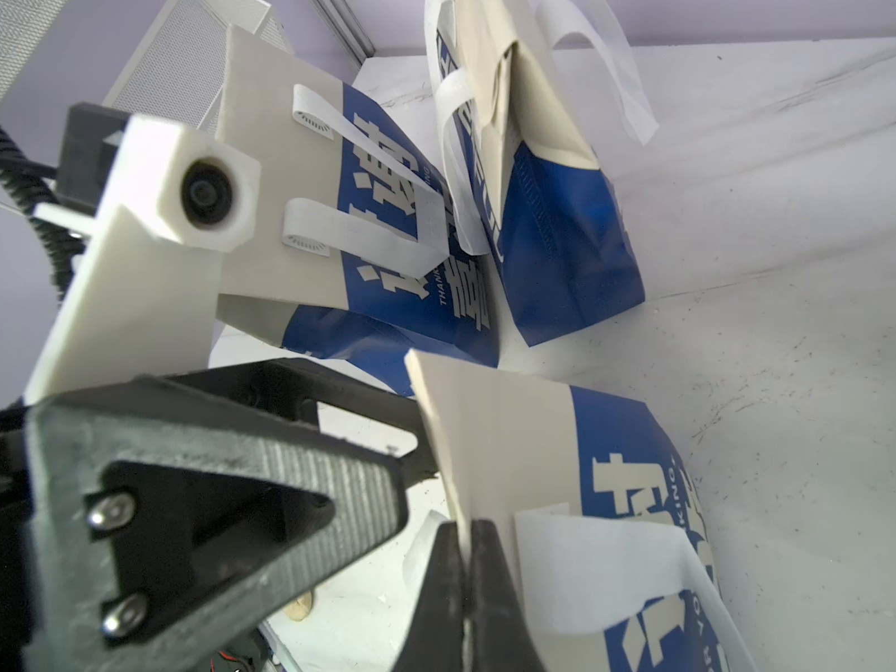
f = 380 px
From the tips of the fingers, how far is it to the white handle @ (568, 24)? 19.0 cm
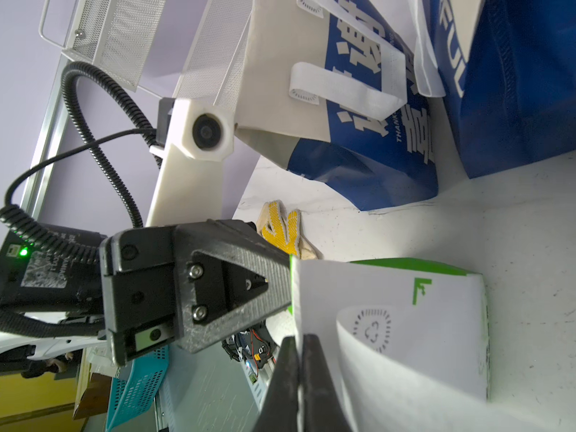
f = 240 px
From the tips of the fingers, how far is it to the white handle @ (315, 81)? 19.2 cm
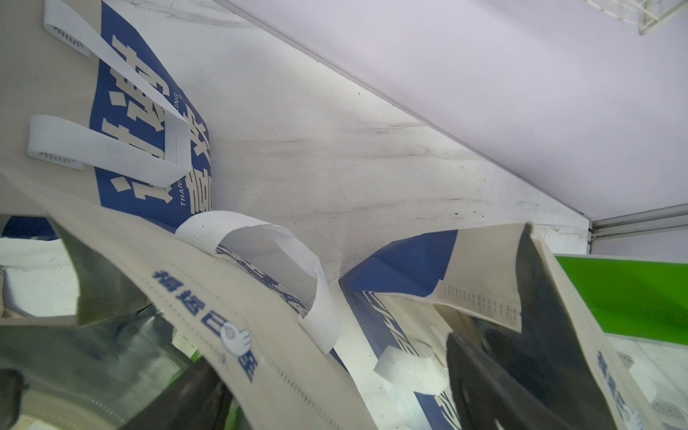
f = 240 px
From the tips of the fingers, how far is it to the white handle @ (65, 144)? 21.5 cm
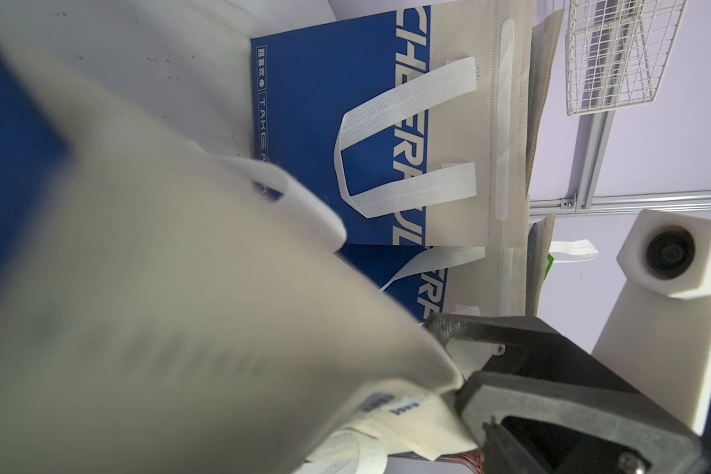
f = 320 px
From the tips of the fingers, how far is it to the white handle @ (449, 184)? 20.5 cm
